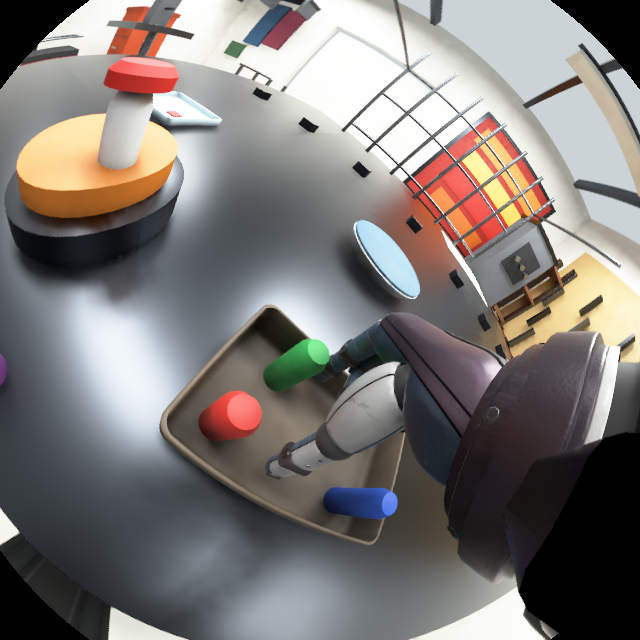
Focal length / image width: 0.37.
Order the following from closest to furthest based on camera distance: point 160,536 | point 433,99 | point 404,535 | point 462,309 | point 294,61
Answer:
point 160,536 < point 404,535 < point 462,309 < point 433,99 < point 294,61

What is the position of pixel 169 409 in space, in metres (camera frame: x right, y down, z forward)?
(-0.069, 0.041, 0.088)

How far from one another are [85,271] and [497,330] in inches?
82.90

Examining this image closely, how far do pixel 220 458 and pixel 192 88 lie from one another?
2.760 feet

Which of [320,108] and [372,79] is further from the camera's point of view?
[320,108]

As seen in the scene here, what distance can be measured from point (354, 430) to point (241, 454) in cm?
9.1

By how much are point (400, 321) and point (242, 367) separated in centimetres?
11.2

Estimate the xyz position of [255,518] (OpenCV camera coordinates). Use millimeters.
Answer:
(-41, 125, 109)

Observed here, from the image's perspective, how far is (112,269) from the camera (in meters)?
0.123

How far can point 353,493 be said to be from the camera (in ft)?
0.415

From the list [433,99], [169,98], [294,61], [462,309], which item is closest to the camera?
[169,98]

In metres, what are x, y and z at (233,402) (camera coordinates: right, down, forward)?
(-0.036, 0.034, 0.091)

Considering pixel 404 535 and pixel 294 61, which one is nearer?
pixel 404 535

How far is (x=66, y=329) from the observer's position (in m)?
0.086

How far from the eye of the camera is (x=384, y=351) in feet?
0.313

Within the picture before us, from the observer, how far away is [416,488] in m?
0.204

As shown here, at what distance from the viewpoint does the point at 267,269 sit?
22.5 cm

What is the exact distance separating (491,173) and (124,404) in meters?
4.217

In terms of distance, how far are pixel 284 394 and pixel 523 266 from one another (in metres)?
3.005

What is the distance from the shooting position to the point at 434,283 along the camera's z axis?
63.5 cm

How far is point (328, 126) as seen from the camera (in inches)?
50.55

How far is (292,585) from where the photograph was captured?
8.8 centimetres

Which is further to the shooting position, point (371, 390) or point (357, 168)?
point (357, 168)
